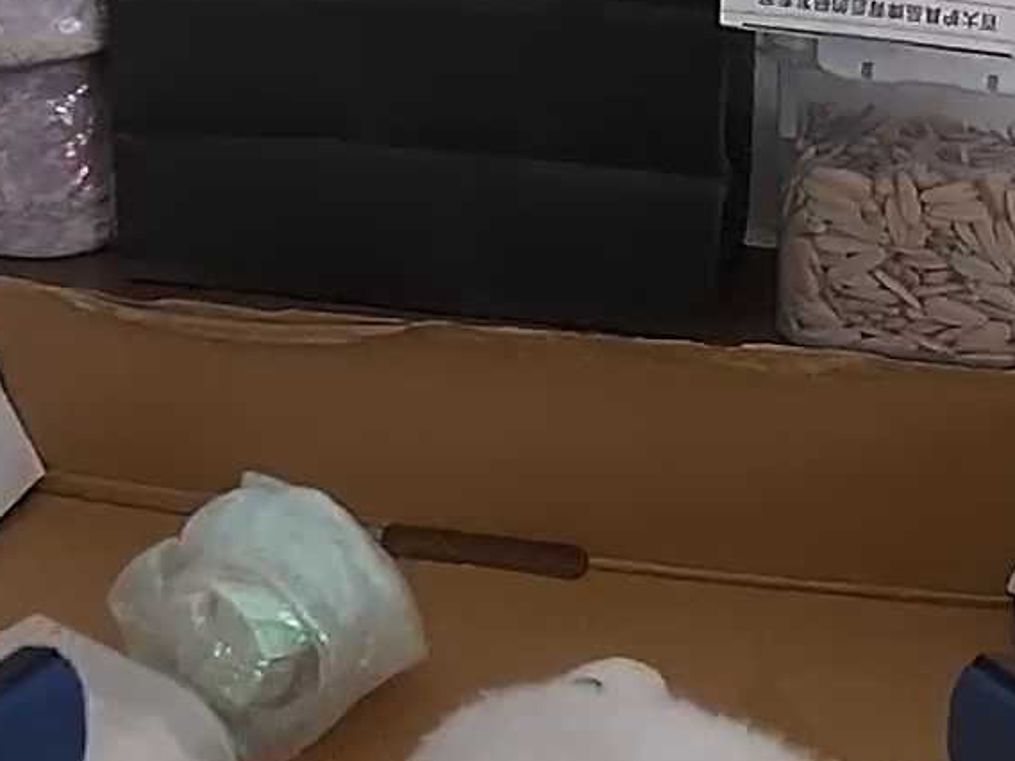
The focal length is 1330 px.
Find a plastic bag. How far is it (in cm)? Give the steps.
Pixel: (274, 602)
Opposite edges: (193, 519), (344, 714)
Size in pixels = sqrt((344 - 193)**2 + (714 - 519)**2) = 247 px
Real size ~ 5.3 cm
Distance = focal length * real size / size in pixels = 1330 * 5.3 / 247 = 28.5 cm
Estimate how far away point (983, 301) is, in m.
0.457
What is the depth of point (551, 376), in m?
0.336
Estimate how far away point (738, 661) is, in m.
0.321
